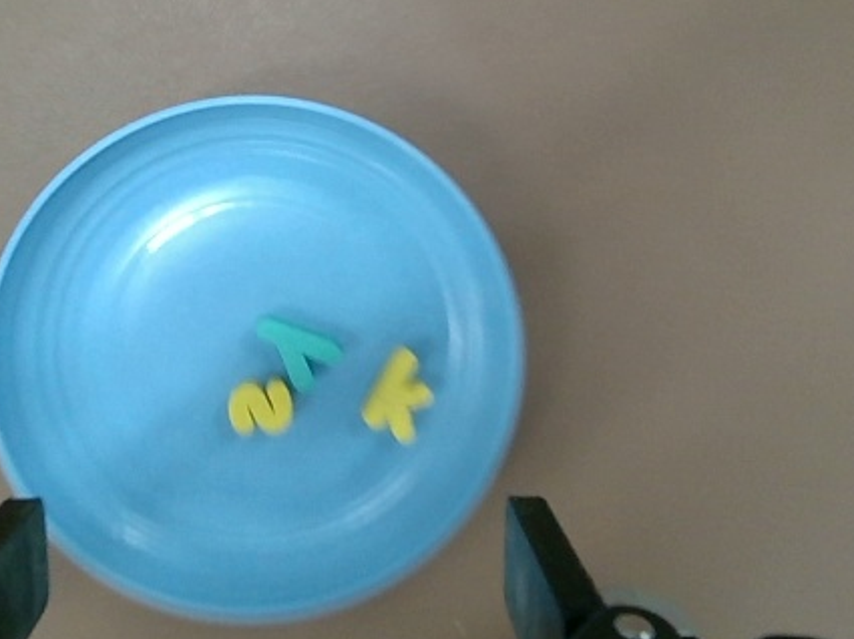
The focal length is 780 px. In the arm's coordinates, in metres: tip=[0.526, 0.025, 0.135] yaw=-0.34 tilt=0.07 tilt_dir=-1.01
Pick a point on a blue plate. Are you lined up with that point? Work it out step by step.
Blue plate: pixel (161, 272)
Going straight down, the gripper lands at: (281, 338)
Gap right in the picture ≈ -0.045 m
Gap up in the picture ≈ 0.026 m
Picture right, in the arm's axes = (cos(yaw), sin(yaw)) = (cos(-0.34), sin(-0.34)) = (0.943, -0.333)
Picture up, in the arm's axes = (-sin(yaw), cos(yaw)) = (0.333, 0.943)
Move = gap right · picture right + gap up · picture up = -0.045 · (0.943, -0.333) + 0.026 · (0.333, 0.943) = (-0.034, 0.040) m
Goal = tip + move = (0.526, 0.025) + (-0.034, 0.040) = (0.492, 0.065) m
Distance to move = √((-0.034)² + 0.040²) = 0.052 m
Lined up (within 0.02 m)? 0.052 ≥ 0.02, so no
